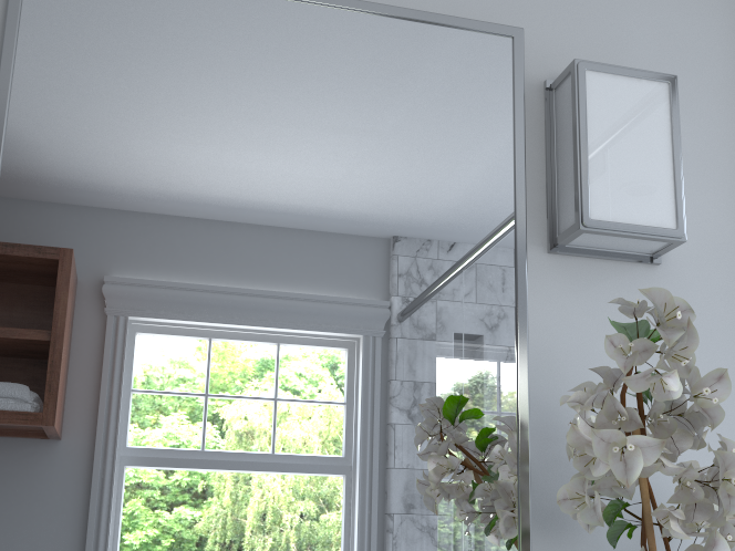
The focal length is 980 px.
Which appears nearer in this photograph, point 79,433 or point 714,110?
point 79,433

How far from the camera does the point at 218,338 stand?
1207 mm

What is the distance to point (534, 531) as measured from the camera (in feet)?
4.14

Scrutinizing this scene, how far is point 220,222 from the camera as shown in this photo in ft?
4.09

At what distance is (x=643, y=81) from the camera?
54.7 inches

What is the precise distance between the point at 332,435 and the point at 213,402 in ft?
0.50

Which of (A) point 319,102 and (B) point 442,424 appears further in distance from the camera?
(A) point 319,102

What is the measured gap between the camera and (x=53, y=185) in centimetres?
121

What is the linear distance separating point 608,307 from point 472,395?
26cm

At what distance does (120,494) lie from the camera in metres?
1.13

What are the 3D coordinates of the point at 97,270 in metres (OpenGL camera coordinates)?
(-0.32, 0.01, -1.19)

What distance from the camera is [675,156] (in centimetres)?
136

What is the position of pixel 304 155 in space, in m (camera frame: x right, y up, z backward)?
(-0.08, 0.16, -1.30)

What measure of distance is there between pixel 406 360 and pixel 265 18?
1.64ft

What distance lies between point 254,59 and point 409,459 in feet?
1.85

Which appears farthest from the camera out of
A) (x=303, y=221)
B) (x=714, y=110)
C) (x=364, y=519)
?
(x=714, y=110)

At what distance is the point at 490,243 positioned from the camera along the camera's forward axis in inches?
52.4

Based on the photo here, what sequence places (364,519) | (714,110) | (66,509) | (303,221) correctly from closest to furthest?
1. (66,509)
2. (364,519)
3. (303,221)
4. (714,110)

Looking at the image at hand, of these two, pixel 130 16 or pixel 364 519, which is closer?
pixel 364 519

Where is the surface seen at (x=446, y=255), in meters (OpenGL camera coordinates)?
(0.11, 0.03, -1.31)

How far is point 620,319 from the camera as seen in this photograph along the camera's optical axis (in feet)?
4.52

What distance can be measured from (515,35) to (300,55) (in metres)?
0.32

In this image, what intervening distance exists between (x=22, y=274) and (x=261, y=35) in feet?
1.46
